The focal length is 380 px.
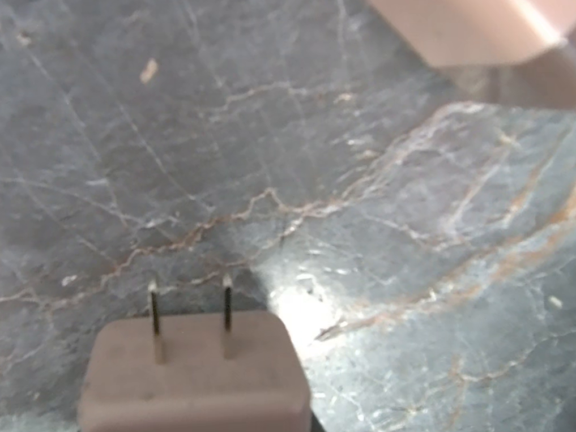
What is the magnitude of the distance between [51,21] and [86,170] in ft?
0.08

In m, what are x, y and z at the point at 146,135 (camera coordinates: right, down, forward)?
(-0.027, -0.014, 0.068)

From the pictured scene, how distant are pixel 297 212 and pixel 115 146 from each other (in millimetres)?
39

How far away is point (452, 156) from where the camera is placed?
8.9cm

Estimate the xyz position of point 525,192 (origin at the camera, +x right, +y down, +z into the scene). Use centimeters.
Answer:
(4.9, -0.5, 9.7)

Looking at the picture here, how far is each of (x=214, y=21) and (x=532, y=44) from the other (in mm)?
45

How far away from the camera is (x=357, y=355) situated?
0.10 m

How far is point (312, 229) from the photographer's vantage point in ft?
0.28

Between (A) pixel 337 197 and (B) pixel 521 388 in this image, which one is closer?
(A) pixel 337 197

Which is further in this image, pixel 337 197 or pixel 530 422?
pixel 530 422

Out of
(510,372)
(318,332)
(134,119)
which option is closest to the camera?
(134,119)

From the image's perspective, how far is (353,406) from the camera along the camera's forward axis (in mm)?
104

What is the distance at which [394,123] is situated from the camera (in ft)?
0.27

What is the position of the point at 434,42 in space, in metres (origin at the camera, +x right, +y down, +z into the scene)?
(0.022, -0.026, 0.069)

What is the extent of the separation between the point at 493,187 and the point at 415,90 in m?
0.03

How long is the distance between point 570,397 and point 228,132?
118mm

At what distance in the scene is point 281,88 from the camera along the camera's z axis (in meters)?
0.07

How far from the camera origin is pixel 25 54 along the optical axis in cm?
5.7

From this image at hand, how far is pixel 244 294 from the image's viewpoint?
3.32 inches

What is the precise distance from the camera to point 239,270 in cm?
8.2

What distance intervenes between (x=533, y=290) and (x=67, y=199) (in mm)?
109

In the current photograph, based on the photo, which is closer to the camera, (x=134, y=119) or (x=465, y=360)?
(x=134, y=119)

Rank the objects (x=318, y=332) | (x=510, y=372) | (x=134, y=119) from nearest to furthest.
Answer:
(x=134, y=119) < (x=318, y=332) < (x=510, y=372)
